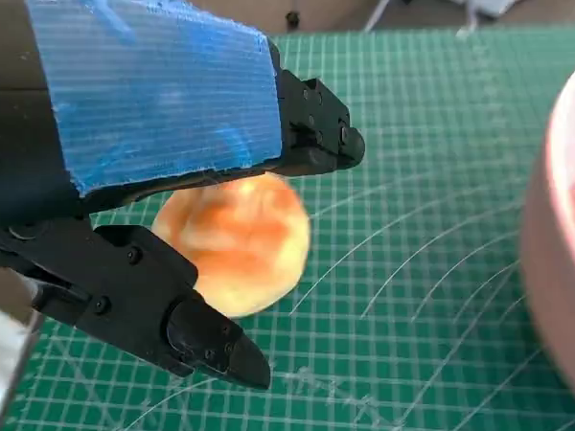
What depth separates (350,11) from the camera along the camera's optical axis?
4.827ft

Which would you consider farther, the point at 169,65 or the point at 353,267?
the point at 353,267

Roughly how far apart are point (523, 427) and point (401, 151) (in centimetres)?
15.6

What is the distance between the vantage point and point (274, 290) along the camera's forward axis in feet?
0.562

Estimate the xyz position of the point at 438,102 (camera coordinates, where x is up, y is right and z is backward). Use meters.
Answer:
(0.077, 0.103, -0.257)

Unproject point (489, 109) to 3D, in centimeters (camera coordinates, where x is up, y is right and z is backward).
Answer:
(7.0, 13.4, -25.0)

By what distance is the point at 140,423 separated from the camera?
0.557 ft

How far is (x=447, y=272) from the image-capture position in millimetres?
195

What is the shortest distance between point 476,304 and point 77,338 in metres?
0.205

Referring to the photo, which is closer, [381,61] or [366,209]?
[366,209]

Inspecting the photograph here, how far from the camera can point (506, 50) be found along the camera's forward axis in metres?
0.279

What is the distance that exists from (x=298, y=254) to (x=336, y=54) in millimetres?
188

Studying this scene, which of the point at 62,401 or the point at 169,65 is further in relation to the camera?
the point at 62,401

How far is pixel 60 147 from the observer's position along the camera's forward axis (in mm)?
52

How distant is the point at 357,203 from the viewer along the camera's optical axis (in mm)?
222

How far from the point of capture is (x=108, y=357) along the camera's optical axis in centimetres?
18.7

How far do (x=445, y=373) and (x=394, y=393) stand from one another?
0.025 metres

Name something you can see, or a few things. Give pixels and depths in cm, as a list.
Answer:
- small round yellow-orange bun (237,240): 16.4 cm
